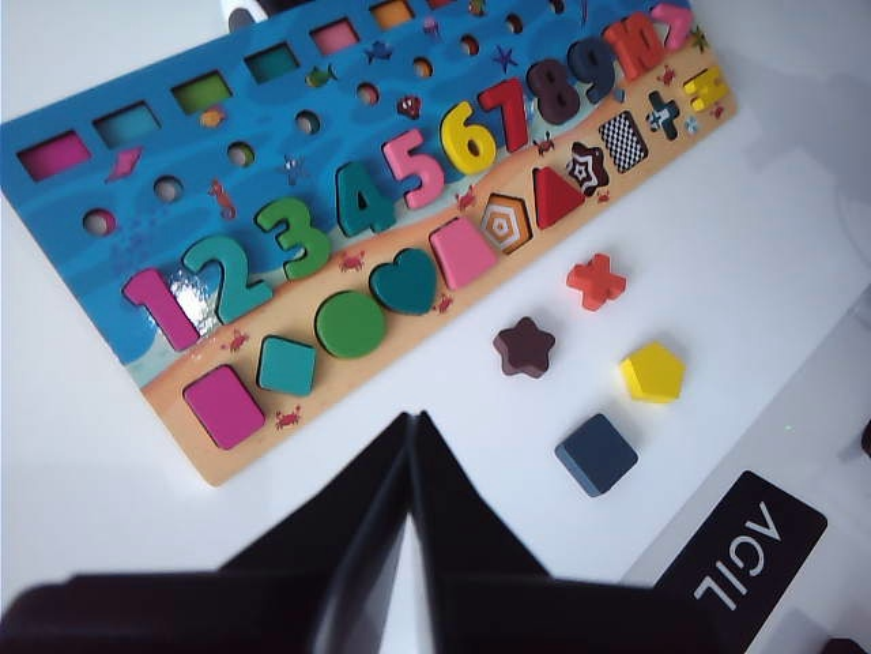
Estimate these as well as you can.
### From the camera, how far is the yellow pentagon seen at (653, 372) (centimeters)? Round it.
Roughly 36 centimeters

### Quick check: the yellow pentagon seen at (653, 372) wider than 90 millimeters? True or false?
False

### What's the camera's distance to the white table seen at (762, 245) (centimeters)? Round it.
Roughly 42 centimeters

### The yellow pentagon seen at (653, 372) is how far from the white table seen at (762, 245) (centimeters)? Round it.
Roughly 14 centimeters

